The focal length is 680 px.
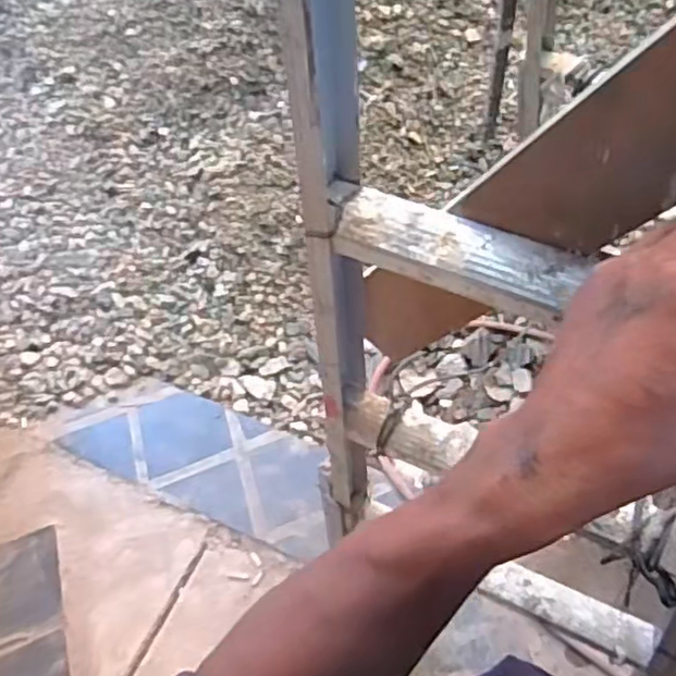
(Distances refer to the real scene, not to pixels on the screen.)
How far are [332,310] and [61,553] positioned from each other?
1.298m

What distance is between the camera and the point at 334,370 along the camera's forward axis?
0.677 metres

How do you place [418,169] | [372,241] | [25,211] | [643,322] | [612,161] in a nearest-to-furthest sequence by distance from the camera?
[643,322] → [612,161] → [372,241] → [418,169] → [25,211]

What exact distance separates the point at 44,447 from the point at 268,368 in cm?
55.1

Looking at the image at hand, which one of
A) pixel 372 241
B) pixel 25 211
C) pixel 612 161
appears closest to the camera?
pixel 612 161

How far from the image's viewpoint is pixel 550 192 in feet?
1.461

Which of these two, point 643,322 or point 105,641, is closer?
point 643,322

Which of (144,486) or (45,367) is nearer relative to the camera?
(144,486)

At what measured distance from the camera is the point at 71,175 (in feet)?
6.561

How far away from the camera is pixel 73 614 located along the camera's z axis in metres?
1.595

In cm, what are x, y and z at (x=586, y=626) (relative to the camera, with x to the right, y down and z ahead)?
(32.5, 37.2, 87.5)

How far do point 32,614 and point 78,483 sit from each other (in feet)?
0.899

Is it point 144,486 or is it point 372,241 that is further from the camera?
point 144,486

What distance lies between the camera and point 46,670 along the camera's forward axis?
5.086 feet

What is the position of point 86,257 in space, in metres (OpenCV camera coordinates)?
(-0.652, -0.227, 1.938)

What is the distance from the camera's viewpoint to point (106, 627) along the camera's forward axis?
5.136 ft

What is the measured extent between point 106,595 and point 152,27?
1.461 m

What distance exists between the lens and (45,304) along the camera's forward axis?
1919 mm

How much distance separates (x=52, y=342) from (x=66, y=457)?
306 millimetres

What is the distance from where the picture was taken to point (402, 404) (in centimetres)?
76.1

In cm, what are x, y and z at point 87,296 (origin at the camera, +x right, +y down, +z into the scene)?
(-63.4, -12.0, 190.5)

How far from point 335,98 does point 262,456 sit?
1.268 metres

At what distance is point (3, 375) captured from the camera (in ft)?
6.187
